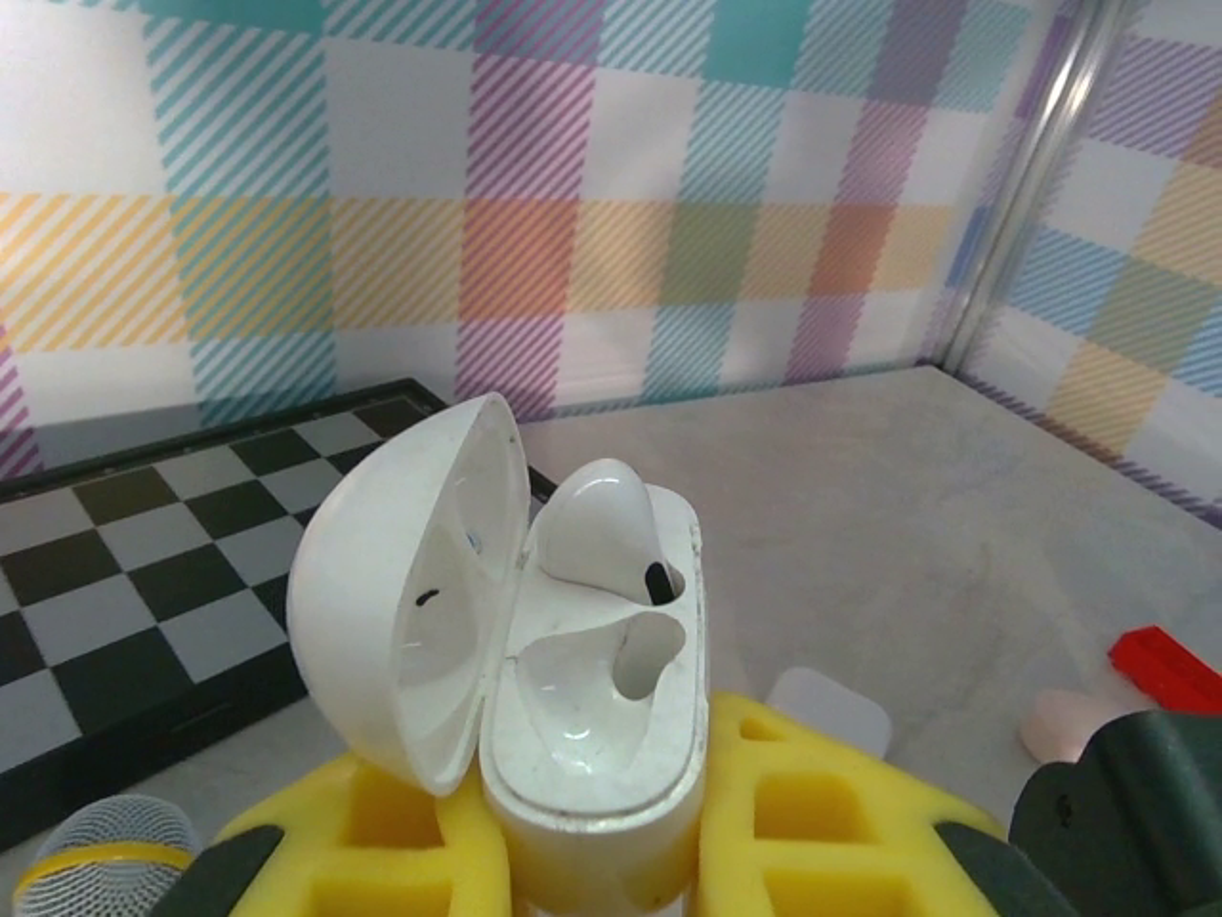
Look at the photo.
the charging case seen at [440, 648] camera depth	7 centimeters
